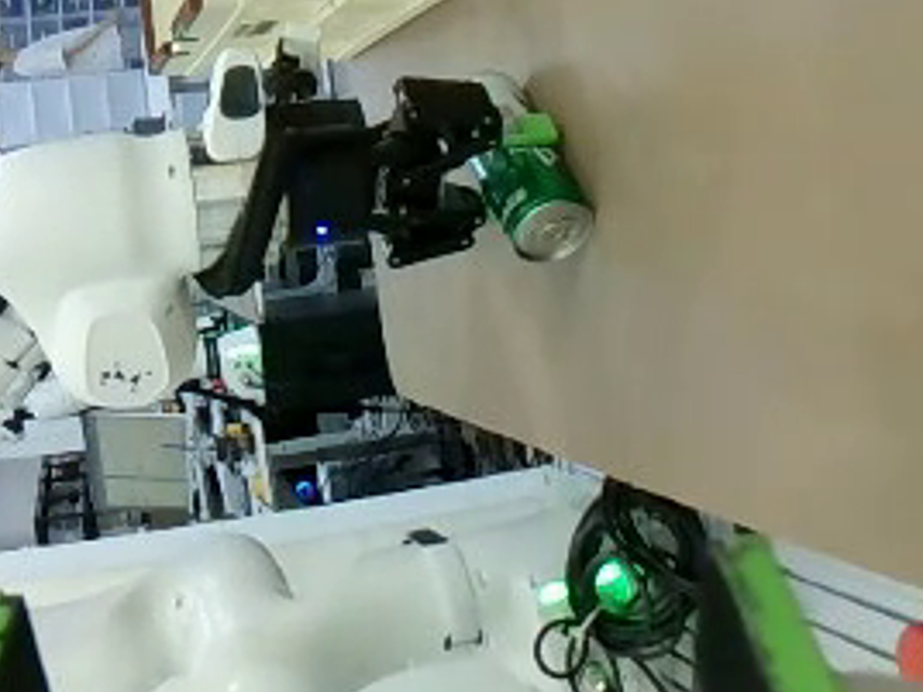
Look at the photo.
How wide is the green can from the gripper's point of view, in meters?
That'd be about 0.053 metres.
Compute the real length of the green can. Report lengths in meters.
0.076 metres, roughly.
